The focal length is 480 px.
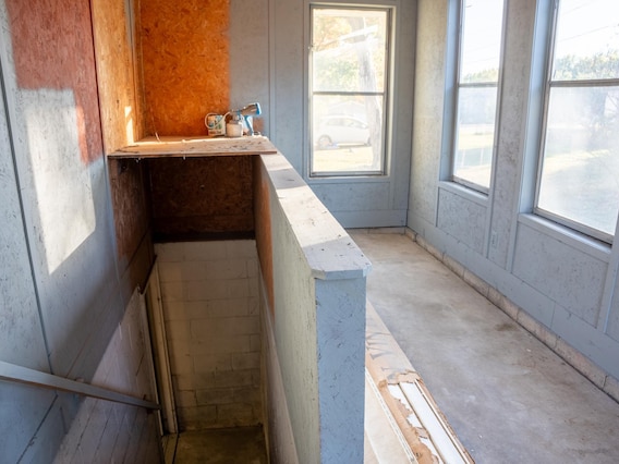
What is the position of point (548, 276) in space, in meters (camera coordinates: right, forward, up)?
(1.69, 3.36, -0.31)

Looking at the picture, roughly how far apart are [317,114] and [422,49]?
4.58 feet

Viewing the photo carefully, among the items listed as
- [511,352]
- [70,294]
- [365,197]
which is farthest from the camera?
[365,197]

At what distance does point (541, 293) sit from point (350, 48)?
355 centimetres

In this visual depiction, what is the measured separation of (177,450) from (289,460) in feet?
8.43

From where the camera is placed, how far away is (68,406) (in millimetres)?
2122

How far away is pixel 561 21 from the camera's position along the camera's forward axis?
3324 mm

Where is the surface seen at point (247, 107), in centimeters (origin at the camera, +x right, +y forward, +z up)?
(-63, 489, 128)

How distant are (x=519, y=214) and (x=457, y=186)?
1141 mm

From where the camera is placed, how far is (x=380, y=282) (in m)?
4.45

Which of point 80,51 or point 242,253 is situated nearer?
point 80,51

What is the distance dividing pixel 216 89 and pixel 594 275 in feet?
13.3

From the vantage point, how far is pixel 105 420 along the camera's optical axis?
2.67 metres

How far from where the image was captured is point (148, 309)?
4.35 meters

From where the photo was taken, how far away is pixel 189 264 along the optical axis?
15.1ft

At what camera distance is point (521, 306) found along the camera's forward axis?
143 inches

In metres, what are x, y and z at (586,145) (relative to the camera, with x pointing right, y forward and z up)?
(1.82, 3.11, 0.57)

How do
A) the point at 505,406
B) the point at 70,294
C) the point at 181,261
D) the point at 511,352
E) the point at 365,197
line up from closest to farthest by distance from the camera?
1. the point at 70,294
2. the point at 505,406
3. the point at 511,352
4. the point at 181,261
5. the point at 365,197

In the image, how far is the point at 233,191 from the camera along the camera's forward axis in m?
4.82

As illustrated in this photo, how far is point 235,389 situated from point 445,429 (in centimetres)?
299

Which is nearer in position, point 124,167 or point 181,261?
point 124,167

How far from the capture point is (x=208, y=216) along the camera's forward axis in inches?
190

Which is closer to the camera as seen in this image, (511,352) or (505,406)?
(505,406)
